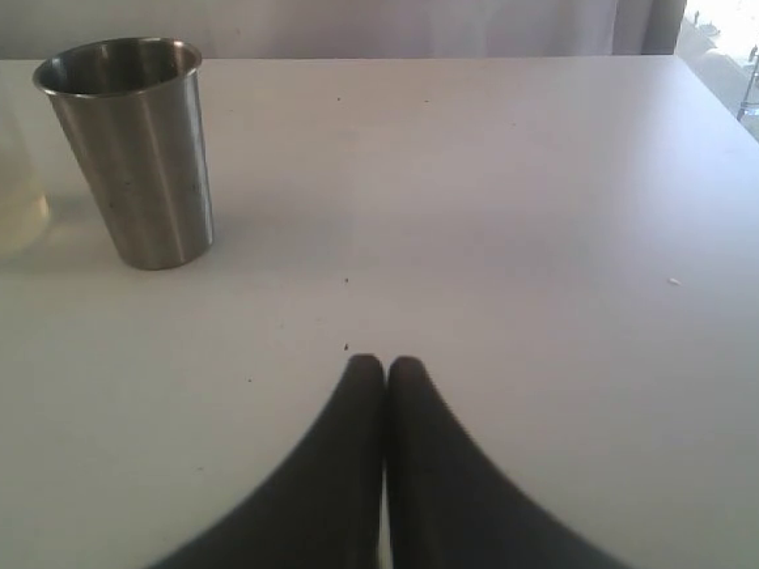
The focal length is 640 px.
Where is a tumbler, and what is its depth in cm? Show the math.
Location: (131, 153)
Opposite edges: (103, 40), (207, 250)
Size in pixels = sqrt((207 - 103)**2 + (250 - 40)**2) = 234 px
Real size ~ 14.0 cm
Distance = focal length * real size / size in pixels = 640 * 14.0 / 234 = 38.3 cm
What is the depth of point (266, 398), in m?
0.32
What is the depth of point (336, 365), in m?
0.34
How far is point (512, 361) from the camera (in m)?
0.34
